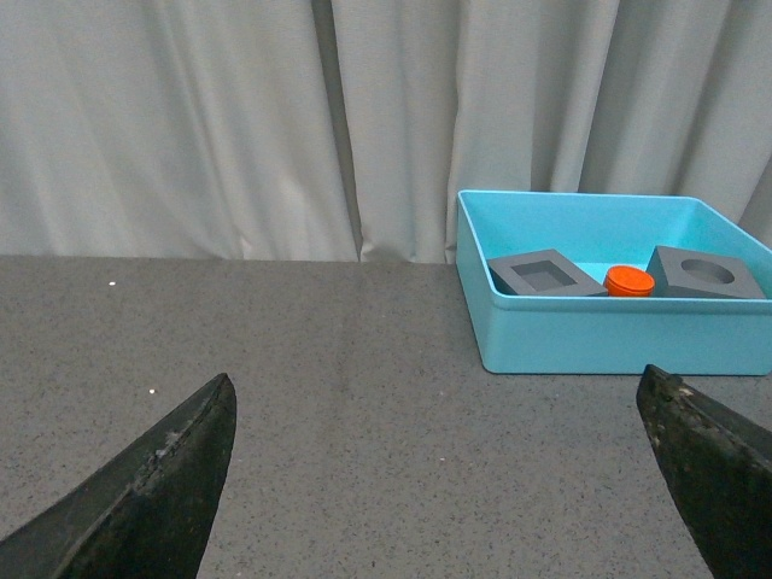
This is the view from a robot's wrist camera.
In order to align with the box at pixel <603, 339>, should the arm translate left or right? -> right
From the fingertips, how far forward (along the gripper axis) is the box at pixel <603, 339>, in centimetres? -> about 29.2 cm
